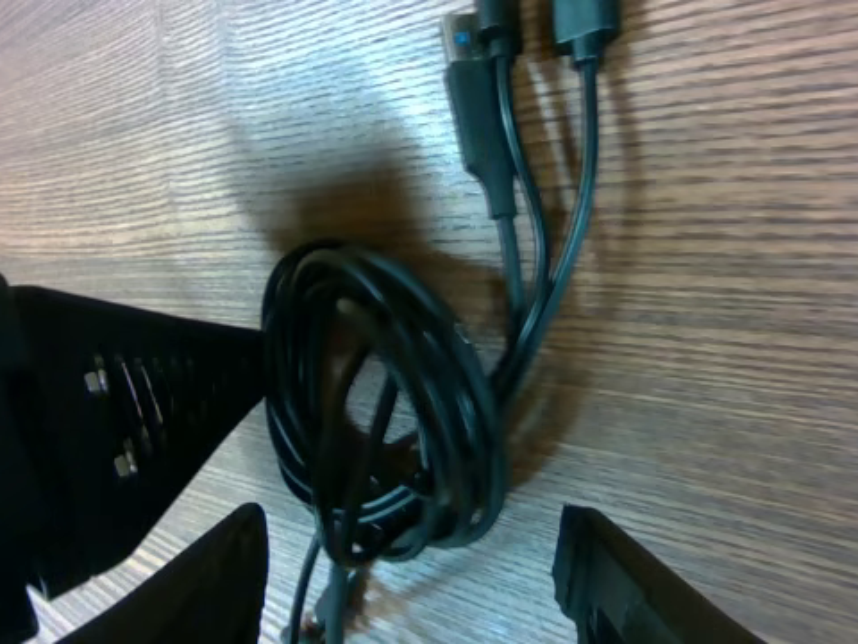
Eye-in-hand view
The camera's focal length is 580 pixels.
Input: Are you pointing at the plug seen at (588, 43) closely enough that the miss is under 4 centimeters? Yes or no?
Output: No
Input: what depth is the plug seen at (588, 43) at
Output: Approximately 11.9 centimeters
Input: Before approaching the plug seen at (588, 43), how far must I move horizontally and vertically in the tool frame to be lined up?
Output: Right 3.4 centimeters and up 7.4 centimeters
